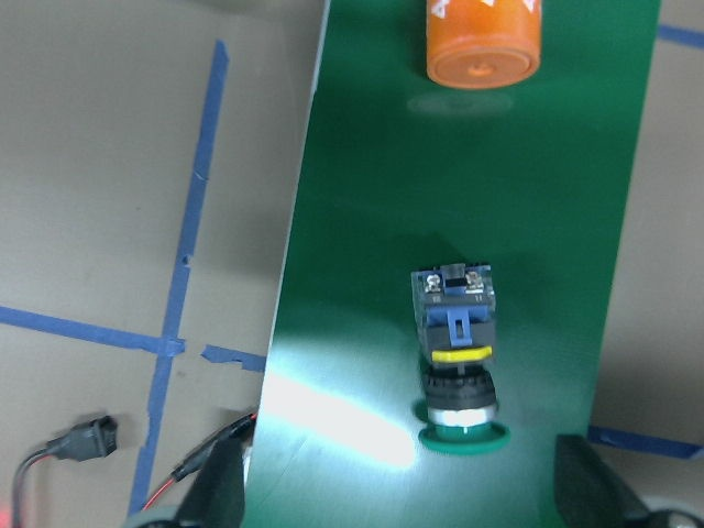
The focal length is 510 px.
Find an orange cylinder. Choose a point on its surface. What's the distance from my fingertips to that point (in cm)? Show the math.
Where the fingertips would meet: pixel (394, 449), depth ≈ 16.0 cm
Orange cylinder: pixel (482, 41), depth ≈ 19.9 cm
Ahead = object depth − fingertip depth = 19.9 − 16.0 = 3.9 cm
Right of the fingertips ≈ 3.7 cm
Down from the fingertips ≈ -14.5 cm
Distance = √(ahead² + right² + down²) = √(3.9² + 3.7² + (-14.5)²) = 15.5 cm
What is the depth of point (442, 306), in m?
0.213
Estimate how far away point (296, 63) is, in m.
0.307
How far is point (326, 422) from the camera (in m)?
0.233
